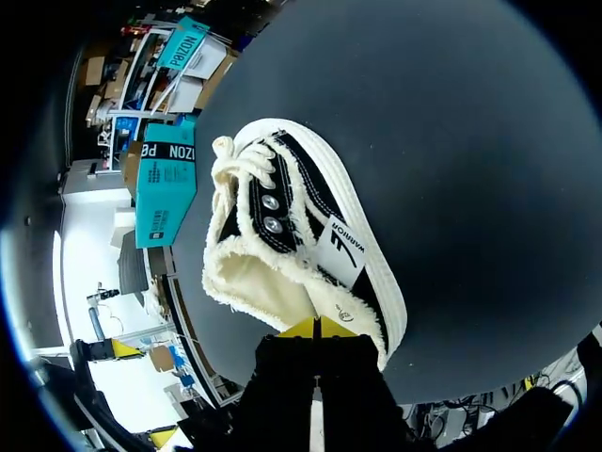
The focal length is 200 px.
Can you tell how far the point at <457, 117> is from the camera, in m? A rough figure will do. It's about 0.10 m away.
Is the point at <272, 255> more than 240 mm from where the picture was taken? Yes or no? No
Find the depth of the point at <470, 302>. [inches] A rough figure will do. Around 4 in.
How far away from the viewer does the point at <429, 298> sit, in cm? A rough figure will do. 13 cm from the camera.
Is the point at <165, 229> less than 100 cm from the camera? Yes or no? Yes
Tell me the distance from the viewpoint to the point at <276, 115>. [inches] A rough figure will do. Roughly 9 in.
